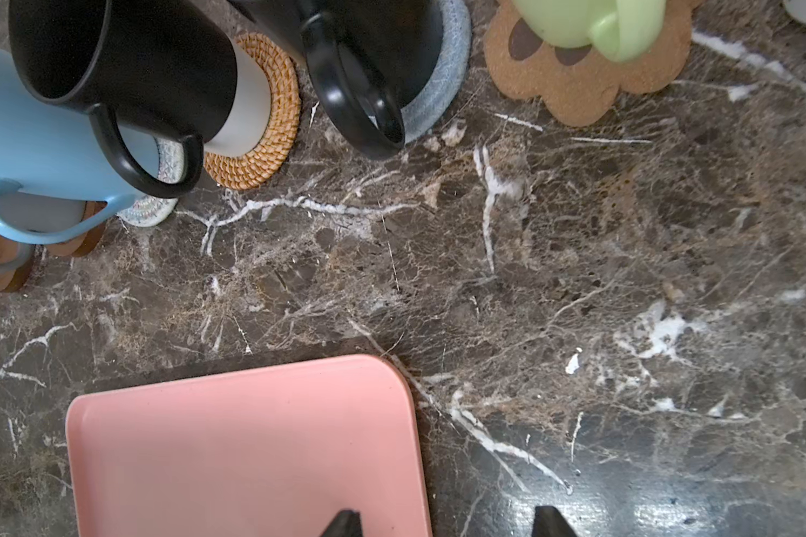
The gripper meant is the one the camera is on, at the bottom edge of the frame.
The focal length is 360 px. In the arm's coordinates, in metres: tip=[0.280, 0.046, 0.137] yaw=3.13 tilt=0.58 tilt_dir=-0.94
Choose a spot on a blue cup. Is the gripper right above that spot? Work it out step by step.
Blue cup: at (18, 160)
Going straight down, the gripper lands at: (523, 410)
Offset right in the image ≈ -0.305 m
Offset up in the image ≈ 0.146 m
Image right, in the arm's axes = (cos(yaw), sin(yaw)) = (cos(3.13), sin(3.13)) = (-1.000, 0.012)
Image up, in the arm's axes = (-sin(yaw), cos(yaw)) = (-0.012, -1.000)
Move = offset right · image right + offset up · image up = -0.305 · (-1.000, 0.012) + 0.146 · (-0.012, -1.000) = (0.303, -0.150) m
Goal = tip + move = (0.280, 0.046) + (0.303, -0.150) = (0.583, -0.104) m
Length of the move = √(0.303² + (-0.150)²) = 0.338 m
Lined up (within 0.02 m)? 0.338 ≥ 0.02, so no
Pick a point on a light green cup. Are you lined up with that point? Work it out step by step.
Light green cup: at (615, 25)
Going straight down, the gripper lands at: (523, 410)
Offset right in the image ≈ 0.047 m
Offset up in the image ≈ 0.171 m
Image right, in the arm's axes = (cos(yaw), sin(yaw)) = (cos(3.13), sin(3.13)) = (-1.000, 0.012)
Image up, in the arm's axes = (-sin(yaw), cos(yaw)) = (-0.012, -1.000)
Move = offset right · image right + offset up · image up = 0.047 · (-1.000, 0.012) + 0.171 · (-0.012, -1.000) = (-0.049, -0.170) m
Goal = tip + move = (0.280, 0.046) + (-0.049, -0.170) = (0.231, -0.124) m
Length of the move = √((-0.049)² + (-0.170)²) = 0.177 m
Lined up (within 0.02 m)? 0.177 ≥ 0.02, so no
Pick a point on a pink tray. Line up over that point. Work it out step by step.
Pink tray: at (219, 466)
Going straight down, the gripper lands at: (523, 410)
Offset right in the image ≈ -0.249 m
Offset up in the image ≈ -0.063 m
Image right, in the arm's axes = (cos(yaw), sin(yaw)) = (cos(3.13), sin(3.13)) = (-1.000, 0.012)
Image up, in the arm's axes = (-sin(yaw), cos(yaw)) = (-0.012, -1.000)
Move = offset right · image right + offset up · image up = -0.249 · (-1.000, 0.012) + (-0.063) · (-0.012, -1.000) = (0.250, 0.060) m
Goal = tip + move = (0.280, 0.046) + (0.250, 0.060) = (0.530, 0.106) m
Length of the move = √(0.250² + 0.060²) = 0.257 m
Lined up before moving (within 0.02 m)? 0.257 ≥ 0.02, so no
